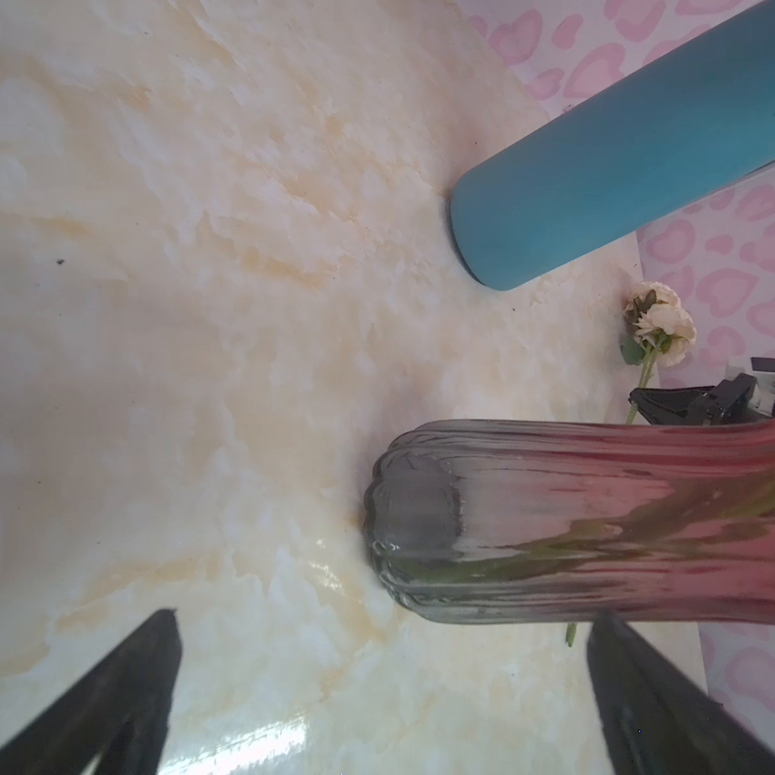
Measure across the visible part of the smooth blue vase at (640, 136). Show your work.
Physical span ≈ 8.2 cm
Edge pixels: (613, 85), (678, 207)
Span in the image = √((678 - 613)² + (207 - 85)²) = 138 px
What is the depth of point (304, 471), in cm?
22.4
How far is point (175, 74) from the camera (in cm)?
21.7
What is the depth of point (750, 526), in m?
0.135
